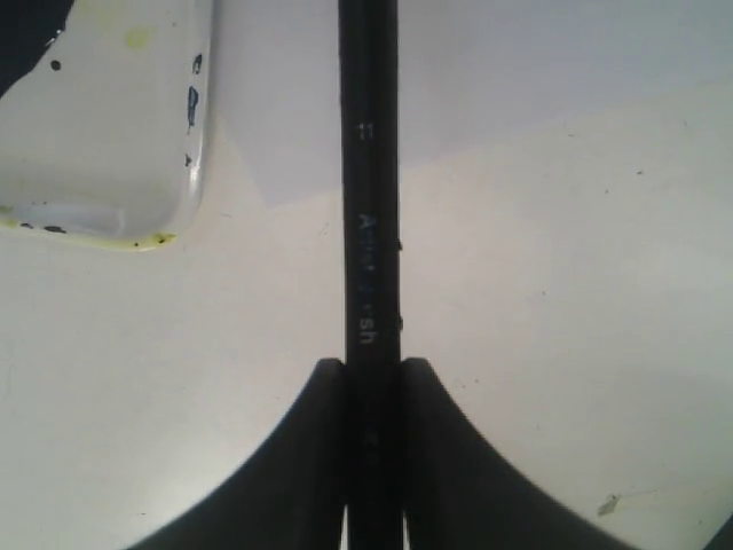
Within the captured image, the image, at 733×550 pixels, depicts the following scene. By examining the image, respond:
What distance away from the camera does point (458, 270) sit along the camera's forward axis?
228mm

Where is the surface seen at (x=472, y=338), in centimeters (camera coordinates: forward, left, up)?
(24.5, -4.6, -3.9)

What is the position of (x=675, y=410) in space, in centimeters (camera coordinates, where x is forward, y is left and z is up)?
(26.0, -14.1, -7.3)

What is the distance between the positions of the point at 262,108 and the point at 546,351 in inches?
6.13

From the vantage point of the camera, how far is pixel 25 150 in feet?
0.685

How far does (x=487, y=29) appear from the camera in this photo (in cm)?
18.2

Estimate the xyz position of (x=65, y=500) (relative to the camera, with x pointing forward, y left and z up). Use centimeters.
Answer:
(31.2, 16.4, -13.7)

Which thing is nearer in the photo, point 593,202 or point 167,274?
point 593,202

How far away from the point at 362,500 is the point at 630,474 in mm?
236

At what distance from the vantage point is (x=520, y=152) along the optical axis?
20.2 cm

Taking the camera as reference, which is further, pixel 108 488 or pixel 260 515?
pixel 108 488

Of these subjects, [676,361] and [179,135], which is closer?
[179,135]

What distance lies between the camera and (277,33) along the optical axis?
186 millimetres

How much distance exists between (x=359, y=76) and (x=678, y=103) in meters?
0.141

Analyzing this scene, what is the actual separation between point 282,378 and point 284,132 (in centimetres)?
11.9

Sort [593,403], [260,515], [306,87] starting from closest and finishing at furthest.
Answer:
1. [260,515]
2. [306,87]
3. [593,403]

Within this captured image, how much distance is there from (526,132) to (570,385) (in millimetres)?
122

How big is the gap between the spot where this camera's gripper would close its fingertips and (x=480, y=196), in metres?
0.113

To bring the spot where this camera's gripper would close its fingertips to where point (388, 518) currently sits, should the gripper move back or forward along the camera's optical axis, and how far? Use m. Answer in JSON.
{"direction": "back", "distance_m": 0.020}

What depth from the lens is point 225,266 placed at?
0.232m

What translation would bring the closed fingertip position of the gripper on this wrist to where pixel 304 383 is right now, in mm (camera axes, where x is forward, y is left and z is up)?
(143, 30, -30)

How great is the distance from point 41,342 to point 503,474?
0.804 ft

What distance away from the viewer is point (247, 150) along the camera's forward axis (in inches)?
8.13

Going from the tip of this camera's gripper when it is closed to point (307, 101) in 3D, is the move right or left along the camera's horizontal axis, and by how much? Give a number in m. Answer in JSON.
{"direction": "left", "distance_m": 0.022}

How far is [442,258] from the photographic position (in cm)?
22.5

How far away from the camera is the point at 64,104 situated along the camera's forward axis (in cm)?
20.0

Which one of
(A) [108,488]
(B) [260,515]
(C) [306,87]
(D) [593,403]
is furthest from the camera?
(A) [108,488]
